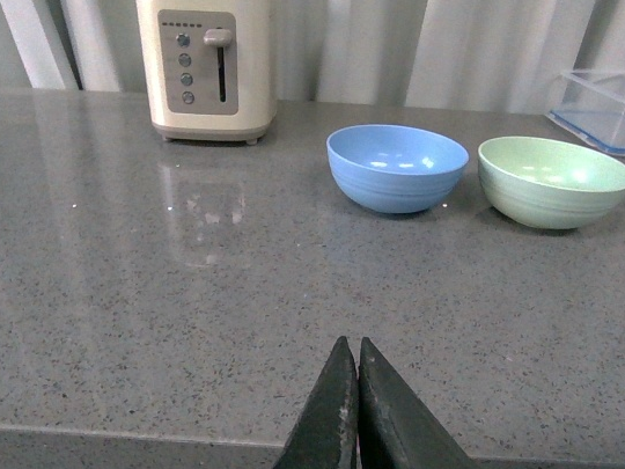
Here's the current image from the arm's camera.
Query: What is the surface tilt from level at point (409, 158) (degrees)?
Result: 56
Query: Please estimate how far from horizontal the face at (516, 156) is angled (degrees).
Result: 61
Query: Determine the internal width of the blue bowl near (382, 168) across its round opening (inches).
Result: 5.0
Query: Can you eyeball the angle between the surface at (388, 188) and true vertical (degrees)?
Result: 17
